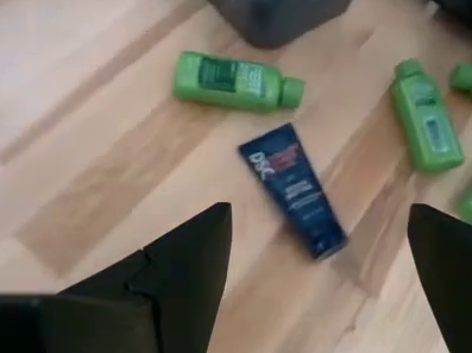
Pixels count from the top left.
1. If this image were rotated 180 degrees, which side of the bright green mini bottle at [240, 84] would the gripper be on, left or right?
Left.
2. In pixel coordinates with the origin at the top-left and y increasing downward, which has the larger y value: the bright green mini bottle at [240, 84] or the dark navy tube?
The dark navy tube.
